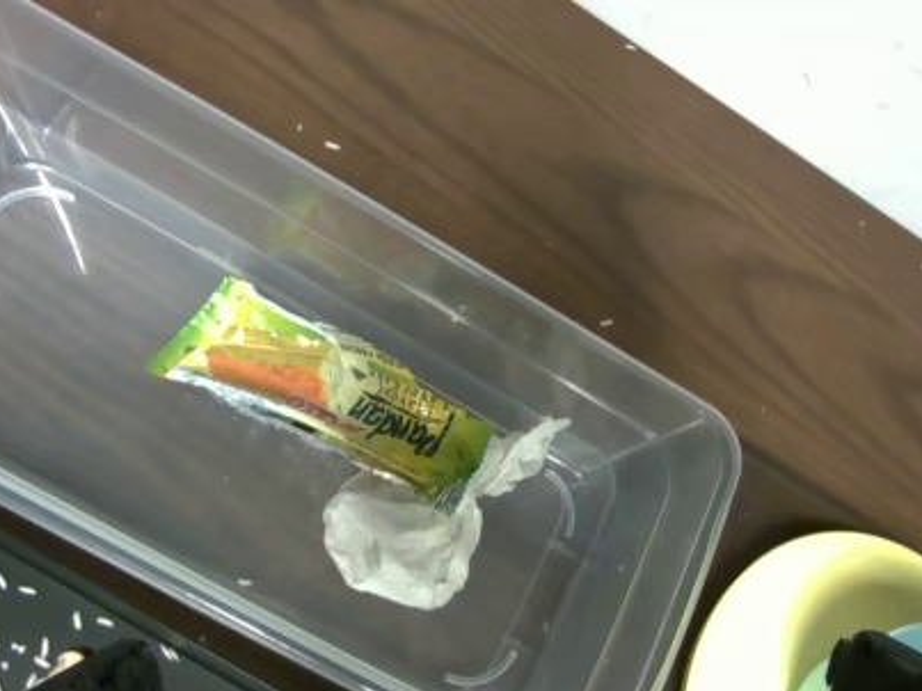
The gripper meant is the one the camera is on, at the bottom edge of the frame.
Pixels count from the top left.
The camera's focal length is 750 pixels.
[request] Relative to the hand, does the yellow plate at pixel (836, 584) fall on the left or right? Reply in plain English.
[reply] Measured against the claw, the yellow plate lies right.
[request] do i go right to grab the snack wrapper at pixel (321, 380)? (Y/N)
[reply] N.
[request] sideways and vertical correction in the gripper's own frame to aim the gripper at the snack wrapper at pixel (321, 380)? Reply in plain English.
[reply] Move the gripper 2.7 inches to the left and 1.9 inches down.
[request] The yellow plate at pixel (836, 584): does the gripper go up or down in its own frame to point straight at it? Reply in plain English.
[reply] In the gripper's own frame, pointing straight at the yellow plate at pixel (836, 584) requires the gripper to move down.
